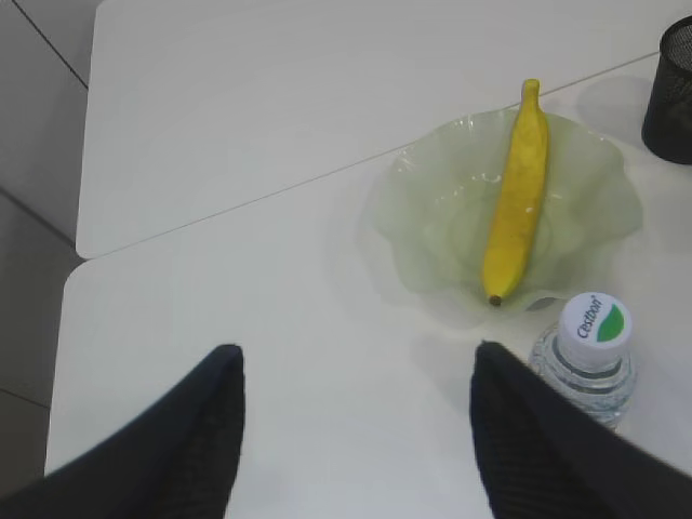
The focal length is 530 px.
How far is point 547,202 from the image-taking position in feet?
1.63

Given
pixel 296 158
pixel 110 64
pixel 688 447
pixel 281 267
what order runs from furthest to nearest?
1. pixel 110 64
2. pixel 296 158
3. pixel 281 267
4. pixel 688 447

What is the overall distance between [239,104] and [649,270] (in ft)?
1.71

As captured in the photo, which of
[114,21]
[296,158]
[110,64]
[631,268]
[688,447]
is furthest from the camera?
[114,21]

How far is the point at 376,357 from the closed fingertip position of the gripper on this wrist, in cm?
35.4

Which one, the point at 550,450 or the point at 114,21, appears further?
the point at 114,21

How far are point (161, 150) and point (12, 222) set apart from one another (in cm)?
77.8

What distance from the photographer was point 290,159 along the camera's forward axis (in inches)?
24.86

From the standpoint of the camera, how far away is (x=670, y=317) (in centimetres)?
42.2

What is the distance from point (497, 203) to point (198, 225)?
0.33 metres

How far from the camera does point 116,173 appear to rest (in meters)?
0.70

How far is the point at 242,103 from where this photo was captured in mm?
713

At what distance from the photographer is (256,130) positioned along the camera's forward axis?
67.6 centimetres

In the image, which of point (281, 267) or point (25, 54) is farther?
point (25, 54)

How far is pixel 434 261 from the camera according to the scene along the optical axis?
1.621 feet

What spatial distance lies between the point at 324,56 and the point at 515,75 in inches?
10.05

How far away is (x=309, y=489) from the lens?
42.3 cm

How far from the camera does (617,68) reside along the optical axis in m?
0.58

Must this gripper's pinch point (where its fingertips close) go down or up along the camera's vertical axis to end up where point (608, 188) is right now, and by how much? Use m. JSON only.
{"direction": "up", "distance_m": 0.078}

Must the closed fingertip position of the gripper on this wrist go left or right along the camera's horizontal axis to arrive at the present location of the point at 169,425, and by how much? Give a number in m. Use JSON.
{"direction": "left", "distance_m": 0.030}

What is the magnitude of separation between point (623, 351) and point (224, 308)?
0.38m

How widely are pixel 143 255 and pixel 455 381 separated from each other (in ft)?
1.23

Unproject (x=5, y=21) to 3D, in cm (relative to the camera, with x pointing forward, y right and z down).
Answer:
(95.8, -61.0, -39.6)

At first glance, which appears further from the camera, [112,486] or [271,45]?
[271,45]

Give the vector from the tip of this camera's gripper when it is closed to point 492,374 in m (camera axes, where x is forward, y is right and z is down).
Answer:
(-0.018, 0.026, -0.006)

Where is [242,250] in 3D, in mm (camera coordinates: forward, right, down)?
(573, -112, 9)

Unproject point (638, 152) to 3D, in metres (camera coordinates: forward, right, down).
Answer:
(0.514, 0.280, -0.085)
